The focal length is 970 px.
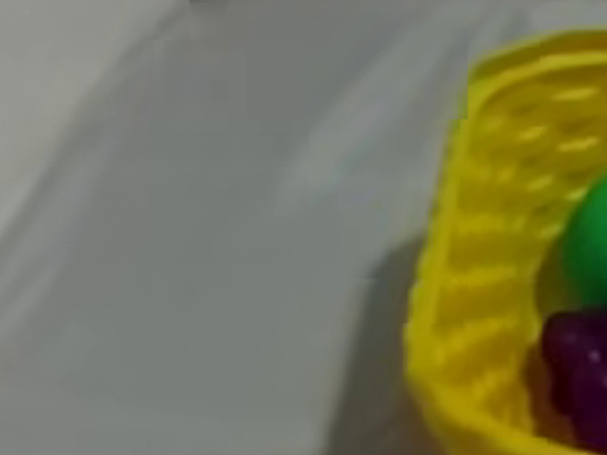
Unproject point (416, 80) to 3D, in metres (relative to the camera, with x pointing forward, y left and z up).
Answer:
(0.590, -0.069, 0.091)

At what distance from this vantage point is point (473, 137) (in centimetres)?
34.6

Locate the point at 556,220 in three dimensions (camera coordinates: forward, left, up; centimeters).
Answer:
(39.4, -10.5, 0.3)

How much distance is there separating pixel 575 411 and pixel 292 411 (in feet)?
0.424

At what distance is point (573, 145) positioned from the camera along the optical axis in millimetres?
383

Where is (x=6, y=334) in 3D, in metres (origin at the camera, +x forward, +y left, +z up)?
(0.486, 0.157, -0.053)

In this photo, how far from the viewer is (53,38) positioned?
617mm

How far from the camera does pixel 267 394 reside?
0.405 m

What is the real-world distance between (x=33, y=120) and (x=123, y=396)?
246 mm

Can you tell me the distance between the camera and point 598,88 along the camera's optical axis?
0.375 metres

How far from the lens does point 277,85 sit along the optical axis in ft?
2.061

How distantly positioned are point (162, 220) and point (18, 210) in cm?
11.2

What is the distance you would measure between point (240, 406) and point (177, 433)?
0.029 meters

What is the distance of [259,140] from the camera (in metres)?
0.576

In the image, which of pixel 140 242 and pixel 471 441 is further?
pixel 140 242

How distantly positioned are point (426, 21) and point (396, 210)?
21.9cm

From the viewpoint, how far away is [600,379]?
0.303 metres

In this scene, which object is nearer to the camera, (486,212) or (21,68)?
(486,212)

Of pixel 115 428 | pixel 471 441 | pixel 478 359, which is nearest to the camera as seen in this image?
pixel 471 441

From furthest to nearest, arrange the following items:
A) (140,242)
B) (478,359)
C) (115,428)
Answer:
(140,242)
(115,428)
(478,359)

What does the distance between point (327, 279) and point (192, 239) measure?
0.090m

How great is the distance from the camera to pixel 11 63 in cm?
57.7

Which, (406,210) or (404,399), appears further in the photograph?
(406,210)
